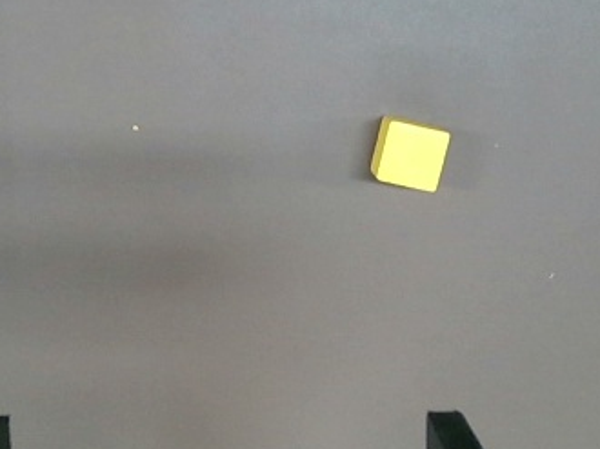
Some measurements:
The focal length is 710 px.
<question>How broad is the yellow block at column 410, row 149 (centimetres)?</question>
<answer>Maybe 5.3 cm.</answer>
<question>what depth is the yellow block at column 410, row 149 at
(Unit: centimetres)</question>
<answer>55.9 cm, roughly.</answer>
